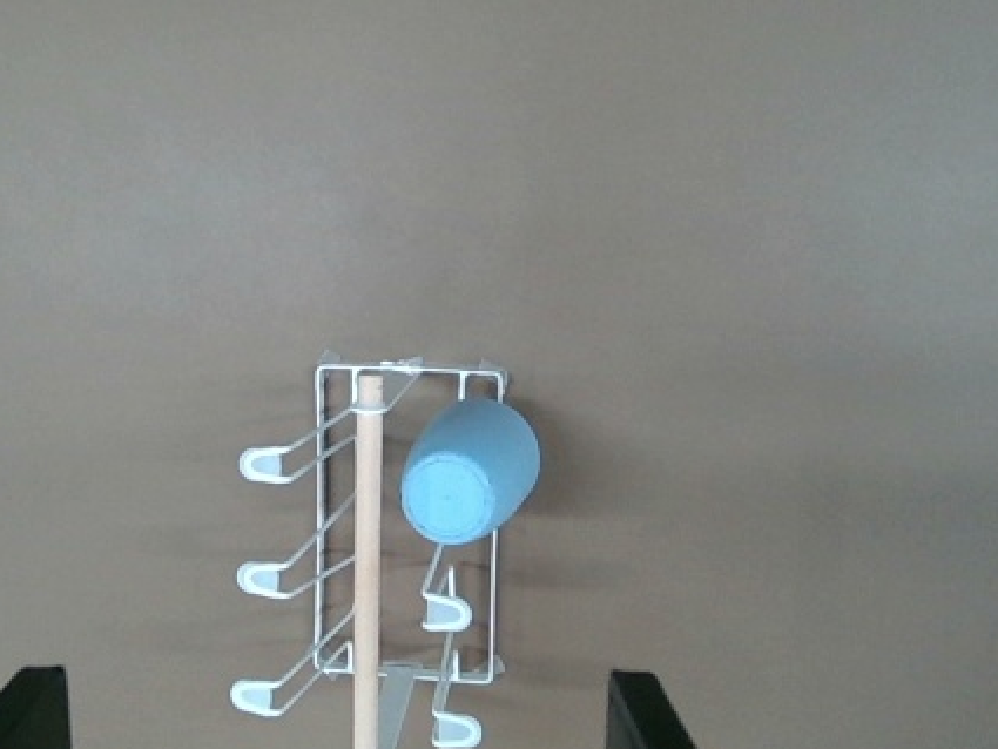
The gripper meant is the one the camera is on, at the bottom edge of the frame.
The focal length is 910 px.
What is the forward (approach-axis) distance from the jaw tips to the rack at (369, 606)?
32.2 cm.
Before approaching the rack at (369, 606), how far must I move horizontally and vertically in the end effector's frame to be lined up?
0.4 cm left, 8.9 cm down.
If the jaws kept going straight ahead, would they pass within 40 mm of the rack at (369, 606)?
Nope.
